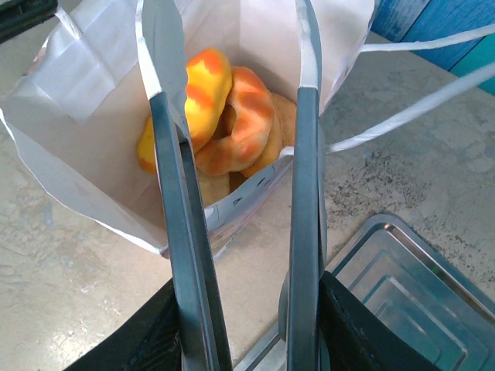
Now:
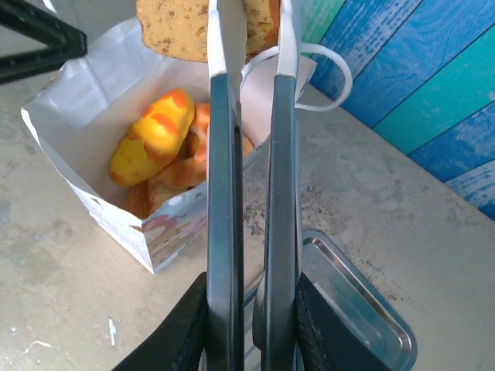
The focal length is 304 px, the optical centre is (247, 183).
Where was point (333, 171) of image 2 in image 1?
[403, 130]
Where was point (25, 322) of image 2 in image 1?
[80, 325]
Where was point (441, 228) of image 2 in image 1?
out of view
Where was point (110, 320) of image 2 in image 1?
hidden
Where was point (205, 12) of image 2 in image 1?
out of view
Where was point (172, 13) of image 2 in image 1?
out of view
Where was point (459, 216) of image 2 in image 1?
out of view
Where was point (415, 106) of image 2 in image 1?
out of view
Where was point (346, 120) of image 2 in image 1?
[414, 65]
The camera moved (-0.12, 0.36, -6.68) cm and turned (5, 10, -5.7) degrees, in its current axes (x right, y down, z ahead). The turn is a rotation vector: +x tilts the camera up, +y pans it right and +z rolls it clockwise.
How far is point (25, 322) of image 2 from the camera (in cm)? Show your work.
Match in image 1: (80, 325)
Lens distortion: small
Without the rotation = (80, 325) rotated by (-5, -10, 5.7) degrees = (-26, 357)
Shift in x = -26 − 25 = -51 px
Pixels from centre = -26 − 247 = -273 px
Depth = (focal length × move right − pixels from centre × move ahead) ÷ shift = (304 × (-0.12) − (-273) × (-6.68)) ÷ (-51) = (-36.48 − 1823.64) ÷ (-51) = -1860.12 ÷ (-51) = 36.5 cm
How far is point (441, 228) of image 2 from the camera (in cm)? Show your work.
Match in image 1: out of view, so can't triangulate
Depth by eye ≈ 57.6 cm
